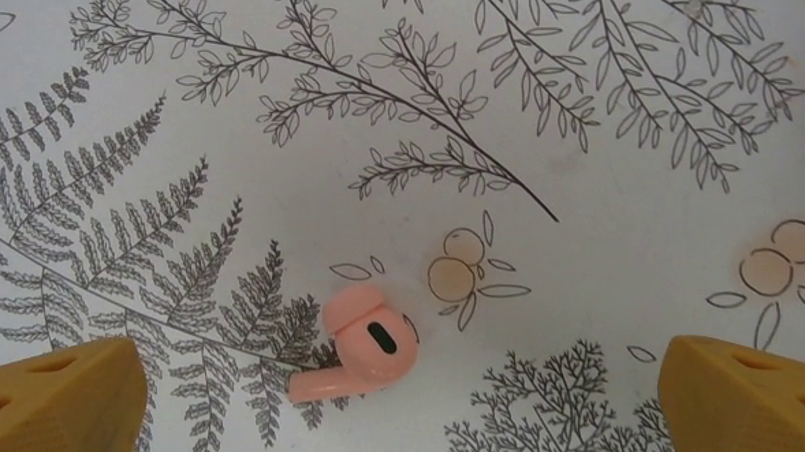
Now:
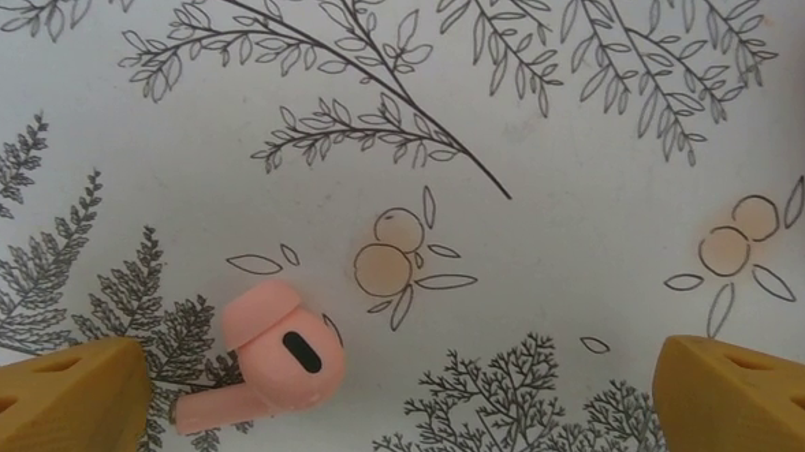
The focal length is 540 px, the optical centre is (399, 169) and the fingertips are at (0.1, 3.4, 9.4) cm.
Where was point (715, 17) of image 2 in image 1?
[739, 61]
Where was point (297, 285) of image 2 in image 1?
[382, 289]
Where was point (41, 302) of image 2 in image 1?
[199, 295]
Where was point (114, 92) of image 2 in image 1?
[252, 140]
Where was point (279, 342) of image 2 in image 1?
[365, 329]
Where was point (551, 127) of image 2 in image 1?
[591, 161]
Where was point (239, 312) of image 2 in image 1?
[335, 305]
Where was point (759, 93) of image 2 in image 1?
[789, 126]
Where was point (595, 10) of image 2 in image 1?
[625, 61]
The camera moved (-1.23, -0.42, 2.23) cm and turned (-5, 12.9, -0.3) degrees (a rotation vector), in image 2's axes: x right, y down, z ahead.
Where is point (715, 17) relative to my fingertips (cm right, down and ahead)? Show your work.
Match in image 1: (739, 61)
Lens distortion: small
Without the rotation = (739, 61) rotated by (5, -12.9, 0.3) degrees = (593, 26)
Parallax in x = 593 - 715 = -122 px
Pixels from centre = 593 - 399 = 194 px
Depth = (focal length × move right - pixels from centre × move ahead) / parallax = (540 × (-1.23) - 194 × 2.23) / (-122) = (-664.2 - 432.62) / (-122) = -1096.82 / (-122) = 9.0 cm
Right of the camera = (x - centre x) × depth / focal length = (715 - 399) × 9.0 / 540 = 5.3 cm
Down from the camera = (y - centre y) × depth / focal length = (17 - 169) × 9.0 / 540 = -2.5 cm
From the fingertips = (right, down, depth) - fingertips = (5.3, -2.5, 9.0) - (0.1, 3.4, 9.4) = (5.2, -5.9, -0.4) cm
Would the fingertips close on that exact spot? no
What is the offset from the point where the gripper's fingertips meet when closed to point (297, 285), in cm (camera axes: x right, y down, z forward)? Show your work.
Match in image 1: (382, 289)
Lens distortion: small
Without the rotation = (382, 289) rotated by (5, -12.9, 0.3) degrees = (258, 243)
Parallax in y = 243 - 285 = -42 px
Pixels from centre = 243 - 169 = 74 px
Depth = (focal length × move down - pixels from centre × move ahead) / parallax = (540 × (-0.42) - 74 × 2.23) / (-42) = (-226.8 - 165.02) / (-42) = -391.82 / (-42) = 9.3 cm
Right of the camera = (x - centre x) × depth / focal length = (297 - 399) × 9.3 / 540 = -1.8 cm
Down from the camera = (y - centre y) × depth / focal length = (285 - 169) × 9.3 / 540 = 2.0 cm
From the fingertips = (right, down, depth) - fingertips = (-1.8, 2.0, 9.3) - (0.1, 3.4, 9.4) = (-1.9, -1.4, -0.1) cm
Would the fingertips close on that exact spot? maybe
